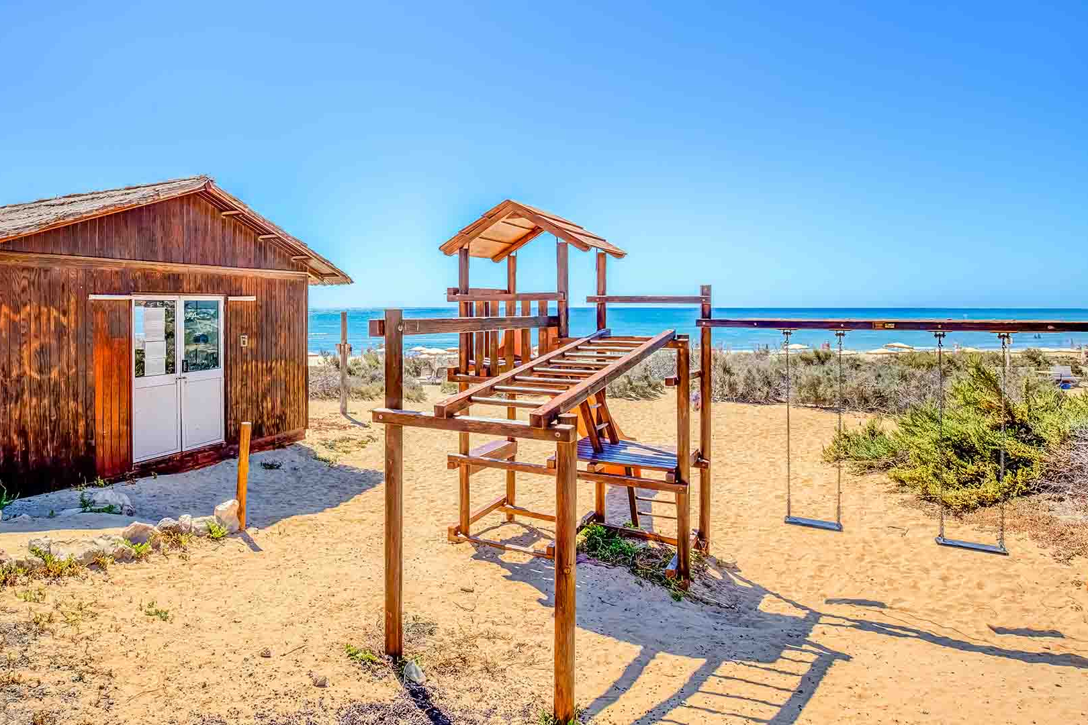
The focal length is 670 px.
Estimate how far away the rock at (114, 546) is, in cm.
584.0
